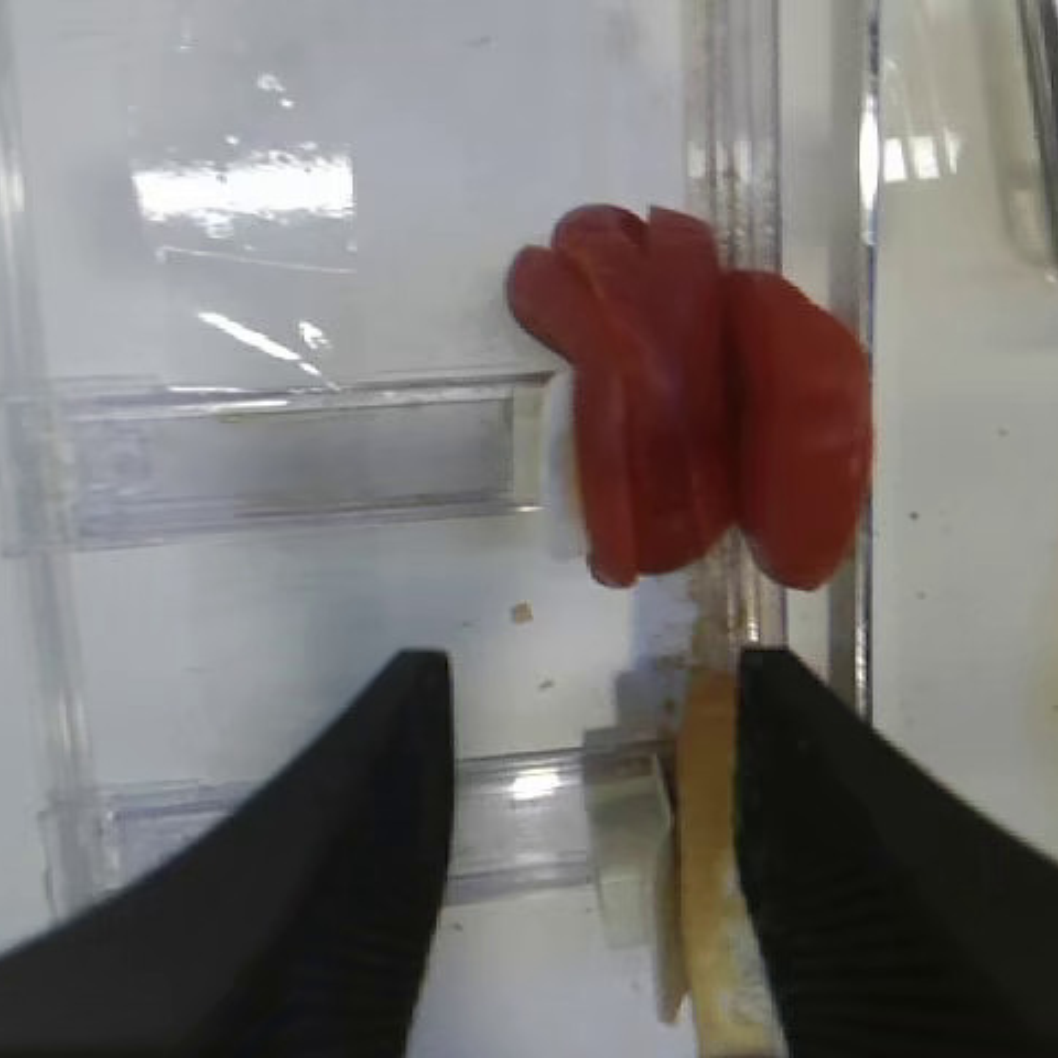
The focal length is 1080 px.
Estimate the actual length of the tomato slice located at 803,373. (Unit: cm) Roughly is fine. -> It comes to about 6cm.
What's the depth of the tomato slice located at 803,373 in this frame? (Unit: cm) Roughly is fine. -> Roughly 20cm.
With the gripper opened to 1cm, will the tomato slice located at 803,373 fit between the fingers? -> no
